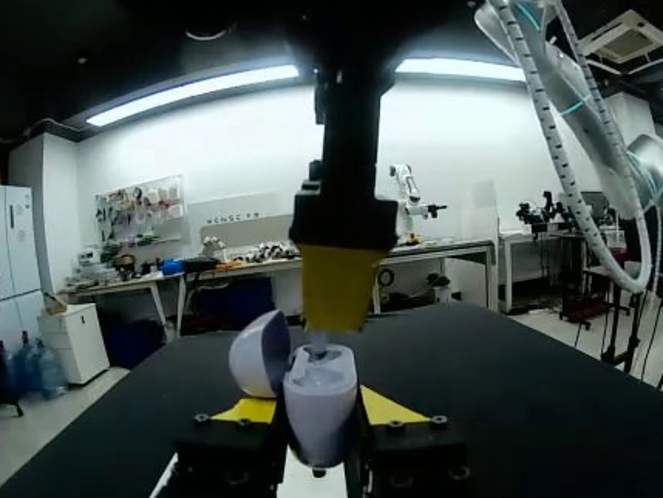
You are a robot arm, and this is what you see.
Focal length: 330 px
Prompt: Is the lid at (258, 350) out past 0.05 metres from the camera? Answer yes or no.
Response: Yes.

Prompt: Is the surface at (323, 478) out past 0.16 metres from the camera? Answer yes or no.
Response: Yes.

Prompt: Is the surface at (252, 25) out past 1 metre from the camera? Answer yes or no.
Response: Yes.

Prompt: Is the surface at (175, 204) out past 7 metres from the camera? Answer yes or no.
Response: No.

